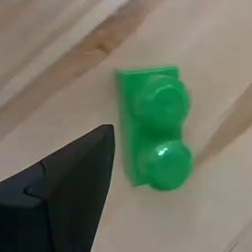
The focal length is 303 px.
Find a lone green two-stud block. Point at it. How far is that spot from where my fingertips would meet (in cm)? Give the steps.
Where the fingertips would meet: pixel (197, 139), depth ≈ 11.0 cm
Lone green two-stud block: pixel (153, 128), depth ≈ 15.6 cm
Ahead = object depth - fingertip depth = 15.6 - 11.0 = 4.6 cm
Right of the fingertips ≈ -1.8 cm
Down from the fingertips ≈ 0.2 cm
Straight-line distance = sqrt(ahead^2 + right^2 + down^2) = sqrt(4.6^2 + (-1.8)^2 + 0.2^2) = 4.9 cm
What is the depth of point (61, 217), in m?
0.065
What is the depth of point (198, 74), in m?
0.193
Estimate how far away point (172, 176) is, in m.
0.156
